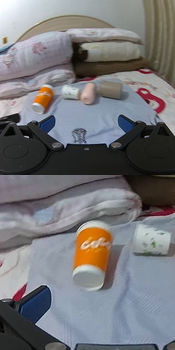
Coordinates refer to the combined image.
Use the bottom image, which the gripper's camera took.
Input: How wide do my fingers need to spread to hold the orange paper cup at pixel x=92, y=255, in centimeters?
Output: around 7.1 centimeters
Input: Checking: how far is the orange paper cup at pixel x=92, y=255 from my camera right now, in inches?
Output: around 15.3 inches
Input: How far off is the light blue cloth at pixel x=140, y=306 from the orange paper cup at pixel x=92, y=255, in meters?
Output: around 0.131 meters
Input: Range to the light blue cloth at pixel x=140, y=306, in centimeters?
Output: around 35.6 centimeters
